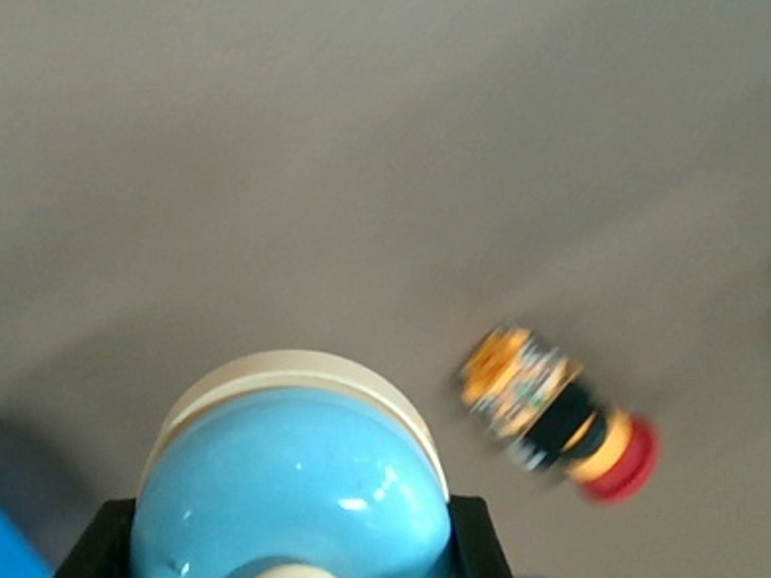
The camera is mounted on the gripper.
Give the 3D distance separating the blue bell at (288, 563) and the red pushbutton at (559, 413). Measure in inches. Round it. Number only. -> 7
